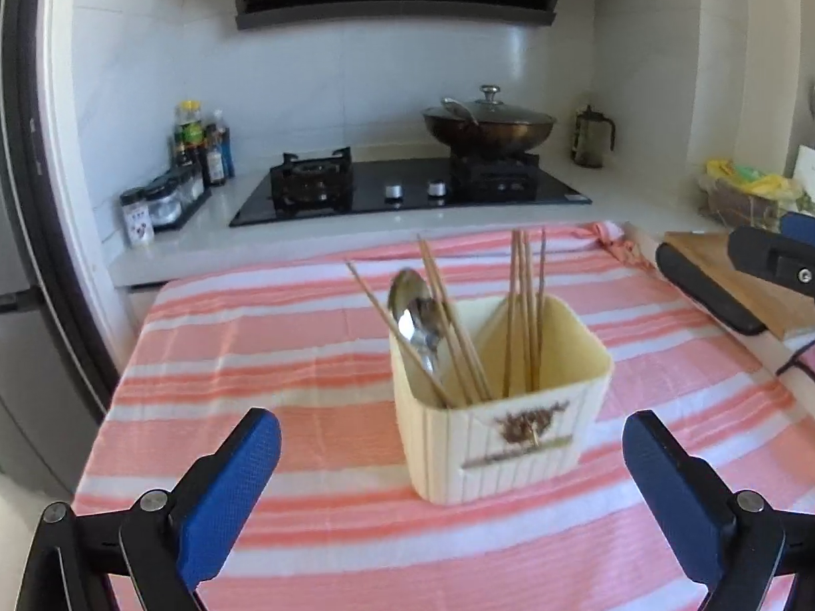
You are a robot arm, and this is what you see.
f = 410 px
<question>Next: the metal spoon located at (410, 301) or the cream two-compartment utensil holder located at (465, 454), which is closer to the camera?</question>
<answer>The cream two-compartment utensil holder</answer>
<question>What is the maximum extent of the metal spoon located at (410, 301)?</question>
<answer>0.077 metres</answer>
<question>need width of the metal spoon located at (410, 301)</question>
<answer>0.036 metres</answer>
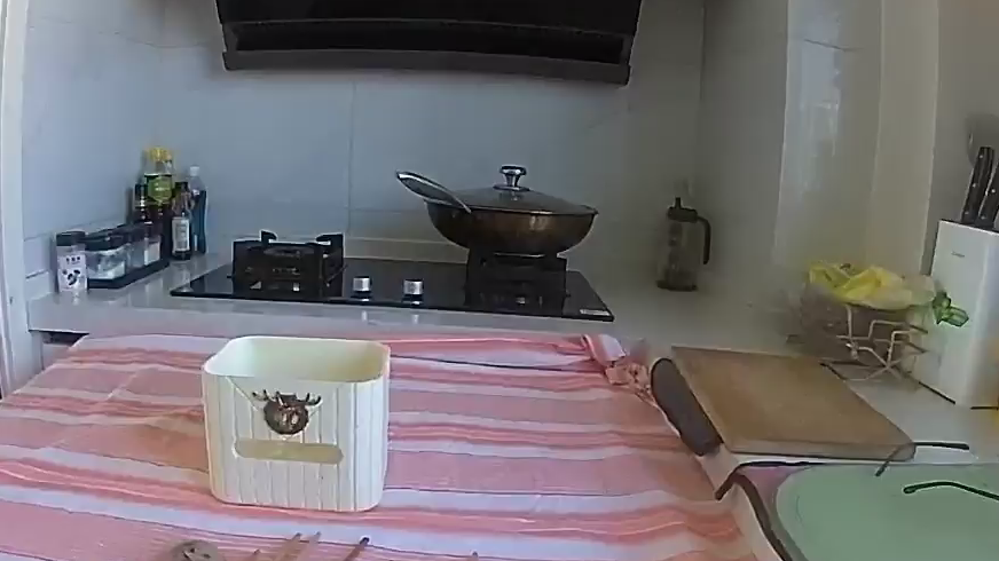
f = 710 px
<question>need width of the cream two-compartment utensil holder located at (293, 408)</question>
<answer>0.161 metres</answer>
